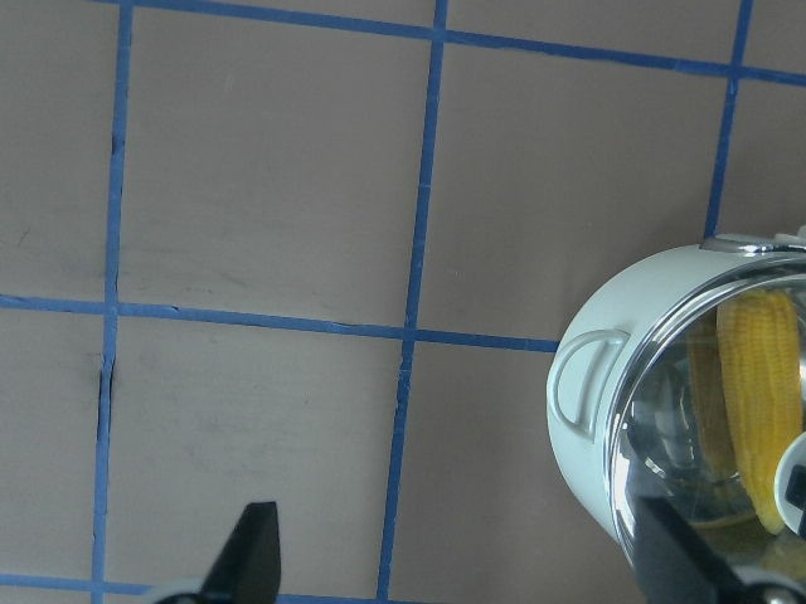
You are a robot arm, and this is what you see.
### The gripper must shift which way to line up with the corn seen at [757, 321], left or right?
Right

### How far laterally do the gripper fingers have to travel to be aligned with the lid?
Right 22.4 cm

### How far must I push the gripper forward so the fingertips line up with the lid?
28.7 cm

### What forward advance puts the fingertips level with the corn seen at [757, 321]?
24.4 cm

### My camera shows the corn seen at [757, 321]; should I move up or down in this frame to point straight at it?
Up

